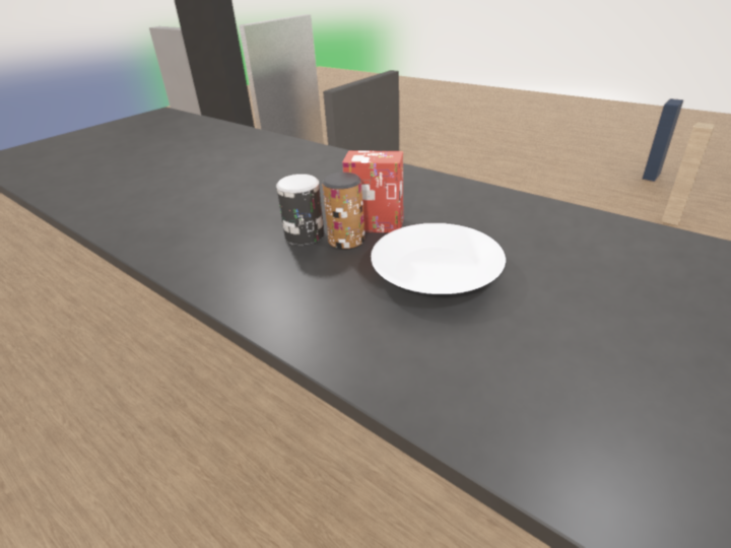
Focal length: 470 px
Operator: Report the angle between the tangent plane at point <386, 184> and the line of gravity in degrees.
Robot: 0
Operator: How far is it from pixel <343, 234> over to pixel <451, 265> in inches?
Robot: 7.5
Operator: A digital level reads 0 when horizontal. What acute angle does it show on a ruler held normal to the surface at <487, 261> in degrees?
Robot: 57
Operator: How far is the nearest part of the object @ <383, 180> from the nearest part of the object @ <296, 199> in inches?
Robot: 1.7
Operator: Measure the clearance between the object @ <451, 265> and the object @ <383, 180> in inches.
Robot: 1.2
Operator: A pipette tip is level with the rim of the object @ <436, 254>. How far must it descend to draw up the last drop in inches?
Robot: 1.0
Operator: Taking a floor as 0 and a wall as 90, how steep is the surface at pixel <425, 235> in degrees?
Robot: 34
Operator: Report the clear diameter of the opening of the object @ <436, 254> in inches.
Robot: 8.1
